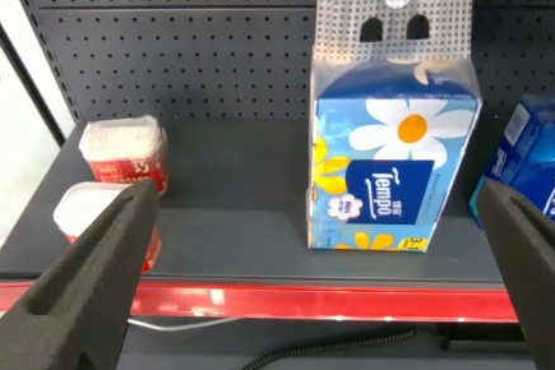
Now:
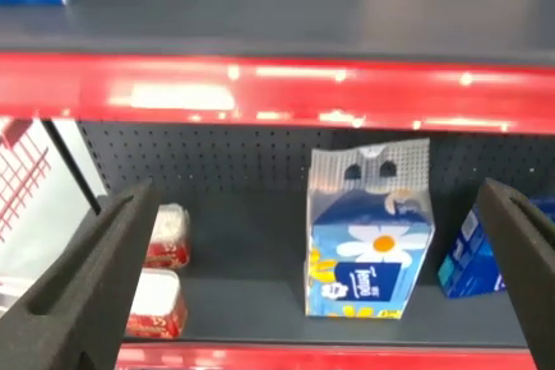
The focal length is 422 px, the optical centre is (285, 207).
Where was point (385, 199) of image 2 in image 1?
[415, 68]
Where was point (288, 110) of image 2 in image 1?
out of view
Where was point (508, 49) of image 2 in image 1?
out of view
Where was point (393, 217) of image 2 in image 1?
[426, 88]
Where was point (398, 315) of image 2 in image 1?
[424, 246]
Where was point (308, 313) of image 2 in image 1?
[310, 244]
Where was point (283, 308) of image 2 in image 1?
[280, 241]
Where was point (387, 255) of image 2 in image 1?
[415, 149]
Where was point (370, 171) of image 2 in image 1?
[395, 29]
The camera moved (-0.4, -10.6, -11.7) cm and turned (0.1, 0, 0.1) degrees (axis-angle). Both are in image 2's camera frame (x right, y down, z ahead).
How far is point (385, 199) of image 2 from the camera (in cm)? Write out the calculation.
Same point in image 1: (415, 68)
Lens distortion: small
With the camera's turn undone = (415, 68) rotated by (-0.1, 0, -0.1) degrees = (415, 69)
Disparity in y = 69 - 199 = -130 px
Pixels from centre = 69 - 207 = -138 px
Depth = (focal length × move down - pixels from centre × move ahead) / disparity = (422 × (-10.6) - (-138) × (-11.7)) / (-130) = (-4473.2 - 1614.6) / (-130) = -6087.8 / (-130) = 46.8 cm
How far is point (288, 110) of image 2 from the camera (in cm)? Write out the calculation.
Same point in image 1: out of view, so can't triangulate
Estimated depth ≈ 26.3 cm
